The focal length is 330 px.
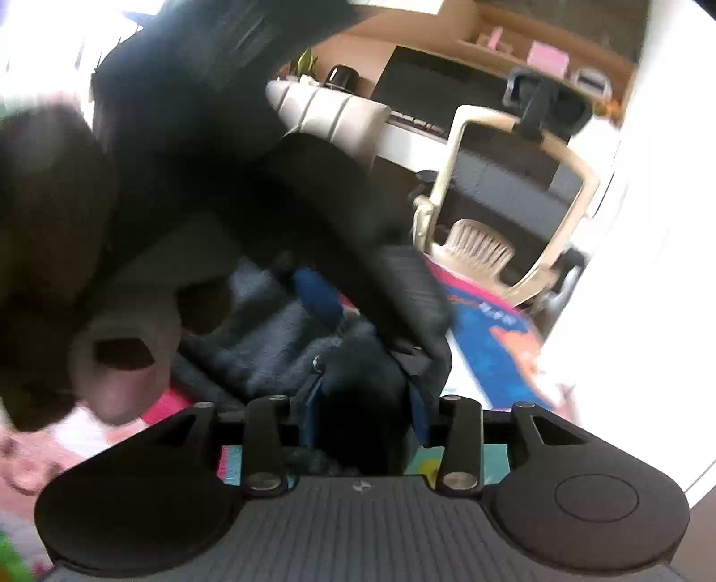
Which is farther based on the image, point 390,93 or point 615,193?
point 390,93

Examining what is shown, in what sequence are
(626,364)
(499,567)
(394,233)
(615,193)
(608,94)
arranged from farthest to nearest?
(608,94)
(615,193)
(626,364)
(394,233)
(499,567)

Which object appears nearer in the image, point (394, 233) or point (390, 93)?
point (394, 233)

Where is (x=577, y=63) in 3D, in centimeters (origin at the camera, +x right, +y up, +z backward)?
(111.6, 125.7, -111.3)

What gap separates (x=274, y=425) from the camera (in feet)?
0.259

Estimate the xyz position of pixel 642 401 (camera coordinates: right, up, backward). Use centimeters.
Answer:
(32.3, -10.9, -27.4)

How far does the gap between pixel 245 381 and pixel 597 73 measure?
1979 millimetres

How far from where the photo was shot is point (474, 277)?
3.070ft

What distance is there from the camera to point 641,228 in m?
0.496

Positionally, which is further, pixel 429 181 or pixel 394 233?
pixel 429 181

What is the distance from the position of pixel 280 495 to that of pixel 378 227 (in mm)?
64

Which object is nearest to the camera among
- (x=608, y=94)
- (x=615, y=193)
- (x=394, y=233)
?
(x=394, y=233)

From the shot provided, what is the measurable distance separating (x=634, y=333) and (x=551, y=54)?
1.572 m

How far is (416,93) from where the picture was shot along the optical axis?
4.811 ft

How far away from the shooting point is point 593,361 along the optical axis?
1.580 feet

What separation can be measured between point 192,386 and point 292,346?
6.9 cm

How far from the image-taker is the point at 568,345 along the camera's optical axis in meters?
0.664

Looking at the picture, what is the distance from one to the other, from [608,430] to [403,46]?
197.9 centimetres

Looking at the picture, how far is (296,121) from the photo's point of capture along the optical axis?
4.474 ft

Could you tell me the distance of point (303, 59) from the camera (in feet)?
5.159

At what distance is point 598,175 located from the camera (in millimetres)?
671

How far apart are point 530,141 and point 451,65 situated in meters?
1.050

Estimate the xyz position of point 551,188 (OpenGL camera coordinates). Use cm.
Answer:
(52.7, 33.1, -78.9)
